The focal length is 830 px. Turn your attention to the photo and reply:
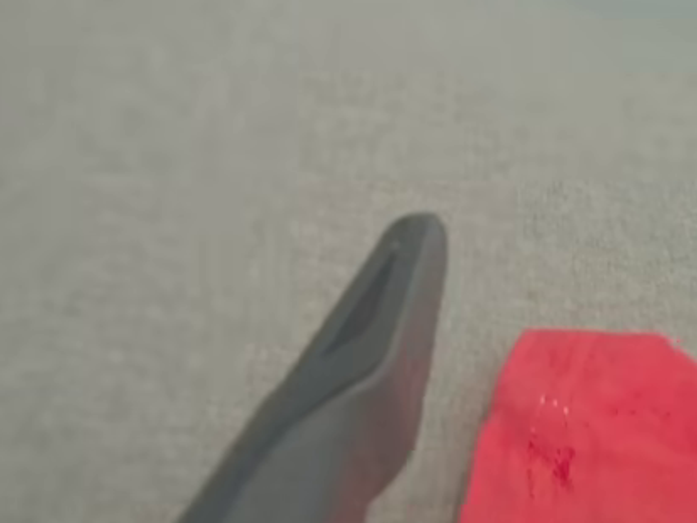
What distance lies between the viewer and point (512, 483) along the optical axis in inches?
6.46

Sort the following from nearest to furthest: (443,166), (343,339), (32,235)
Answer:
(343,339)
(32,235)
(443,166)

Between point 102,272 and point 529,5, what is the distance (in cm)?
20.7

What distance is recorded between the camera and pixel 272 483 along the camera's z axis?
0.07m

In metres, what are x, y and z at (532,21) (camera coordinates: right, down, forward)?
(0.073, -0.099, 0.329)

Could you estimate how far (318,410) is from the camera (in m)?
0.08

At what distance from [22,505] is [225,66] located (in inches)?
5.67

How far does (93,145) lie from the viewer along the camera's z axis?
242 mm

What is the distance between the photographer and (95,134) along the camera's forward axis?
0.809ft

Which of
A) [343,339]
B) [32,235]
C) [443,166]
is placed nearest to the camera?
[343,339]

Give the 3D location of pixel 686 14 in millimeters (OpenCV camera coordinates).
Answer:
(264, -200, 610)

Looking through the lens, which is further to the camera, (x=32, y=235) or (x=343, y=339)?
(x=32, y=235)

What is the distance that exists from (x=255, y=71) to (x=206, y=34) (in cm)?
2.4

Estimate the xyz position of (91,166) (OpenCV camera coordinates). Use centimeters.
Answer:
(-6.2, -2.5, 23.7)

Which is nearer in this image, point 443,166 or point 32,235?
point 32,235

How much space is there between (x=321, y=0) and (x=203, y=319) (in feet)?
0.50

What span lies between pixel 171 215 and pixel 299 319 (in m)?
0.04

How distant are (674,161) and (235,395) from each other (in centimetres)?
16.7

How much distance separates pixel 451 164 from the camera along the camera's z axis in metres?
0.26

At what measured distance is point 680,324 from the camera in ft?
0.72

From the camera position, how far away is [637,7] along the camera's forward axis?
0.61 m

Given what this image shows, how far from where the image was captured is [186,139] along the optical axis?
0.816 ft
